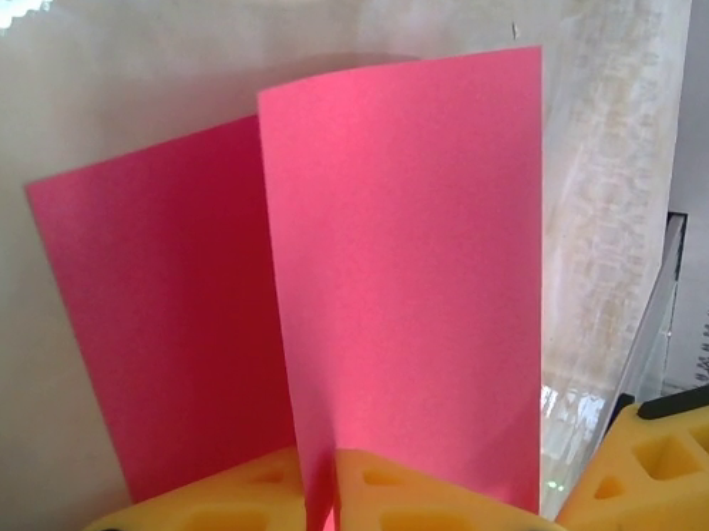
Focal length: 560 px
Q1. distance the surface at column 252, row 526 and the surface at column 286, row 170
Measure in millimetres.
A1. I'd say 46 millimetres.

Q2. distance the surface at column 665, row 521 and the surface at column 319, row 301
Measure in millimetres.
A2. I'd say 66 millimetres.

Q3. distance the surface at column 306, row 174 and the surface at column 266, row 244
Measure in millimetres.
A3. I'd say 14 millimetres.

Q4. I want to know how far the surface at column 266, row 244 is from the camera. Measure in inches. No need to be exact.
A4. Looks like 3 inches.

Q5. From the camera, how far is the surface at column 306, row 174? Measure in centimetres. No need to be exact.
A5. Estimated at 8 centimetres.

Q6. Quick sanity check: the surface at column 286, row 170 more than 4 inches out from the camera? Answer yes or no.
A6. no

